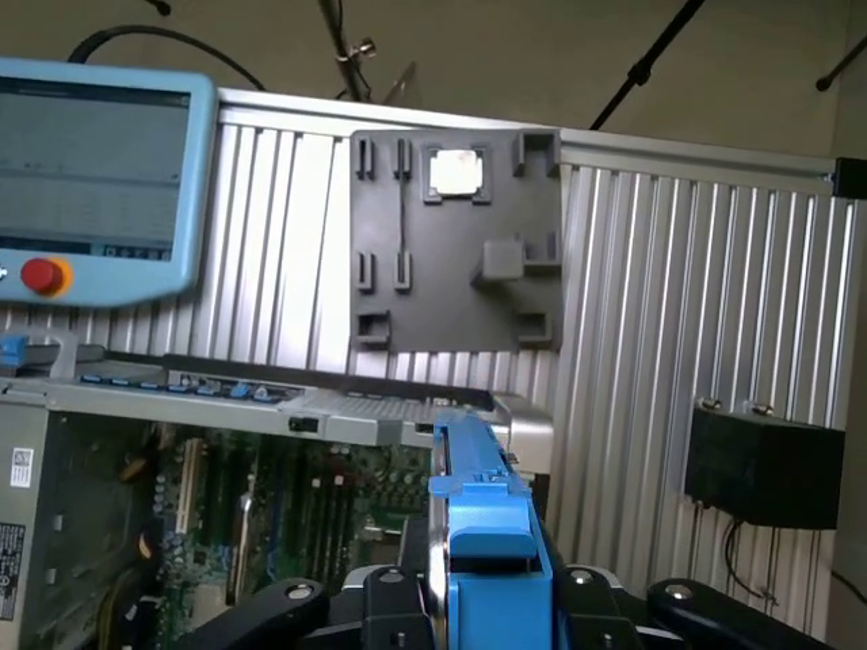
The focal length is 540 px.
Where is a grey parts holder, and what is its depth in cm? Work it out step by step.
Location: (455, 209)
Endpoints: (456, 130), (456, 350)
Size in pixels = 350 − 130 = 220 px
True size ≈ 21.5 cm
Distance from the camera = focal length × true size ÷ size in pixels = 540 × 21.5 ÷ 220 = 52.8 cm
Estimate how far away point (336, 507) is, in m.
0.498
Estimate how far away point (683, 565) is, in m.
0.524
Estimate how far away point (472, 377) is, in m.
0.527
